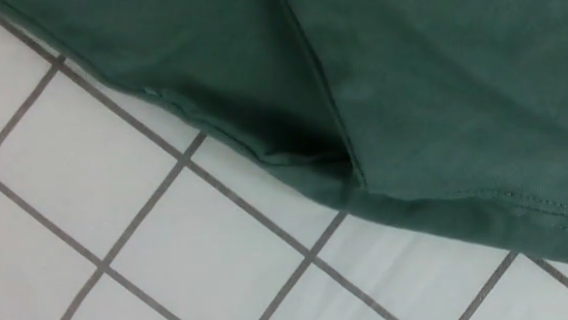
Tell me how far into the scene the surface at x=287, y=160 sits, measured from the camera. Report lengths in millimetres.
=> approximately 270 millimetres
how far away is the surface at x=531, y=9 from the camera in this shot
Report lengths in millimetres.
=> approximately 258 millimetres
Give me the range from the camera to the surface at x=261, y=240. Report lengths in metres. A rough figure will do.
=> approximately 0.29 metres
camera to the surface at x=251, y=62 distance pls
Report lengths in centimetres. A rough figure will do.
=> approximately 28 centimetres
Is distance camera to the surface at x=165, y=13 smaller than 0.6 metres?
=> yes
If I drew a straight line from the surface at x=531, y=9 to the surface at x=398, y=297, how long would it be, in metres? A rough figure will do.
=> approximately 0.09 metres
